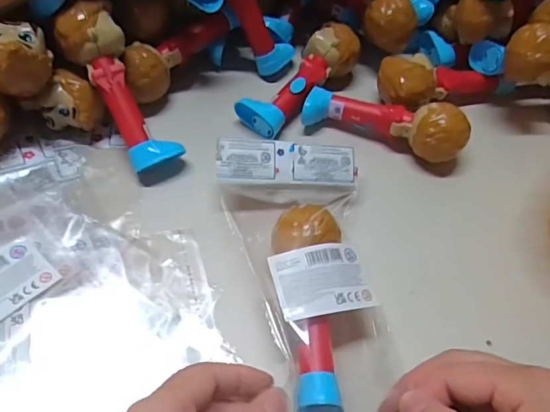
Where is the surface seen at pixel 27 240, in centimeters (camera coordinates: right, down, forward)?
(-15.5, 2.2, 30.5)

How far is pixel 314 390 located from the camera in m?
0.245

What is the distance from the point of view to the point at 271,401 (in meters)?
0.232

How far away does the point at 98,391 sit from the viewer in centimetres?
26.6

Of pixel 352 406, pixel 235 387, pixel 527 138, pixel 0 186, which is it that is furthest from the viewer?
pixel 527 138

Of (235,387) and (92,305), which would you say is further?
(92,305)

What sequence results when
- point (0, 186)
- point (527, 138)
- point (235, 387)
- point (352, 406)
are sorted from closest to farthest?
point (235, 387), point (352, 406), point (0, 186), point (527, 138)

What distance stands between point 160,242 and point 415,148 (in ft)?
0.659

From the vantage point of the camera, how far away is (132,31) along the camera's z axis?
1.197ft

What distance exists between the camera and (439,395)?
0.245 m

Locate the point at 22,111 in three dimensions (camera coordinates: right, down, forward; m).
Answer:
(-0.183, -0.068, 0.354)

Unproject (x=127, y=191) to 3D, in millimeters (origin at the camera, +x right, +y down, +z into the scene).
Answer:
(-104, -10, 343)

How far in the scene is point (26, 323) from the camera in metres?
0.277

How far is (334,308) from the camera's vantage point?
26.6 centimetres

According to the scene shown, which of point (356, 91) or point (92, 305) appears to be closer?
point (92, 305)

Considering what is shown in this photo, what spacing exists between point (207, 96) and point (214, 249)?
145mm

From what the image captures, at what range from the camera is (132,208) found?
33.6 centimetres

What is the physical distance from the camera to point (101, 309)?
29.2cm

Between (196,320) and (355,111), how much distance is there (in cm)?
19.8

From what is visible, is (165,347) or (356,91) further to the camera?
(356,91)

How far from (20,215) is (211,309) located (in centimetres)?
13.8

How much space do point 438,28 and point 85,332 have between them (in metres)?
0.383

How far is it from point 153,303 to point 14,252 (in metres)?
0.091
